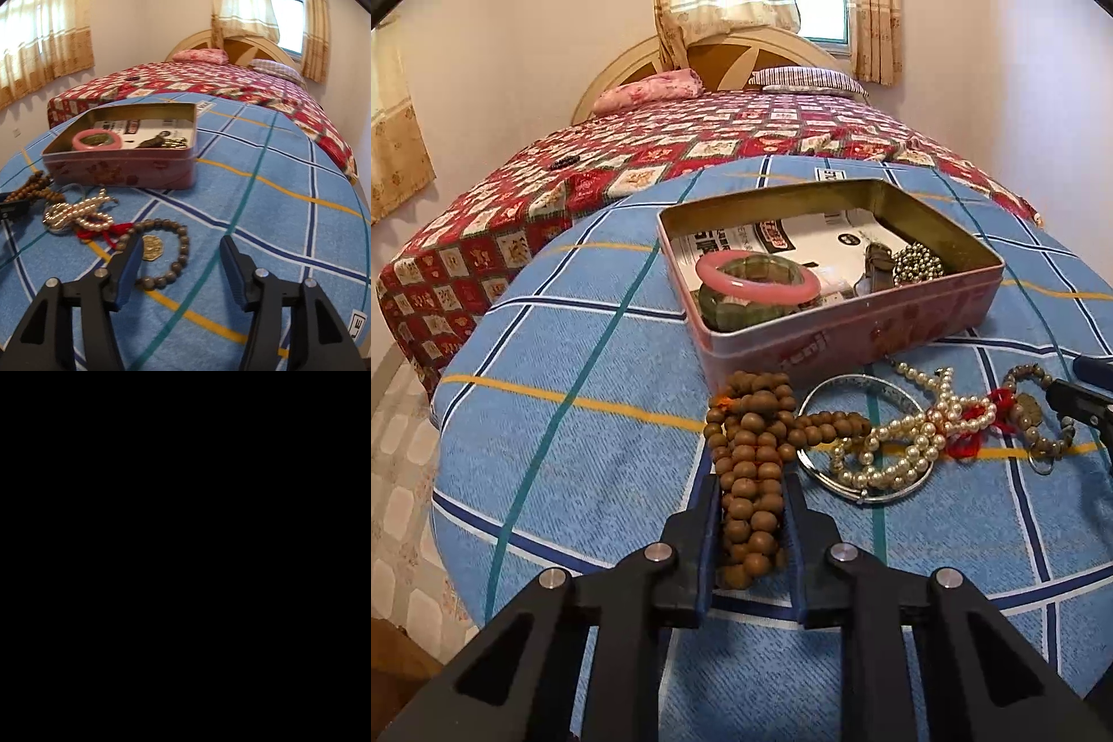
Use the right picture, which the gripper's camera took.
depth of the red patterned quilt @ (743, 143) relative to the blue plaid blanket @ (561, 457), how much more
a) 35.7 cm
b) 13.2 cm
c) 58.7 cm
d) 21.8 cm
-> a) 35.7 cm
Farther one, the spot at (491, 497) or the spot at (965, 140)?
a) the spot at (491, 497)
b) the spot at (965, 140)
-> b) the spot at (965, 140)
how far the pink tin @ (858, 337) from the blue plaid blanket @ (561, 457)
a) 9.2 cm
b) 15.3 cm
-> b) 15.3 cm
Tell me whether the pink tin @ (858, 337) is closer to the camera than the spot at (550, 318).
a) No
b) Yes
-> b) Yes
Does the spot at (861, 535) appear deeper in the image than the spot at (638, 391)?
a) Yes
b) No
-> b) No
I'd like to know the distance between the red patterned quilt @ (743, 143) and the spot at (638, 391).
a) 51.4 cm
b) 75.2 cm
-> a) 51.4 cm
